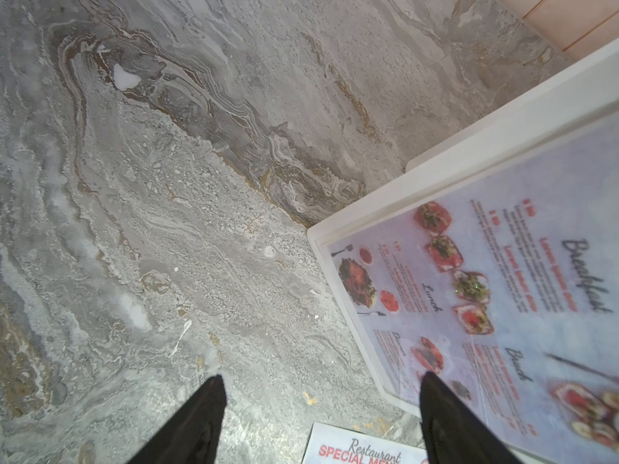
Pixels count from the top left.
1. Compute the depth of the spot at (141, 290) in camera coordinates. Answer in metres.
0.212
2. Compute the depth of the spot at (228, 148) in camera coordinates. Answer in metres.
0.235
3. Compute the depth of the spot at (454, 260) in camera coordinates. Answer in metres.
0.126
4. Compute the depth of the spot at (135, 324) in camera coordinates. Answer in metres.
0.209
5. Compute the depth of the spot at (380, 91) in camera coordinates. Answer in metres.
0.270
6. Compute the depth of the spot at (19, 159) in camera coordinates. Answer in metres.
0.205
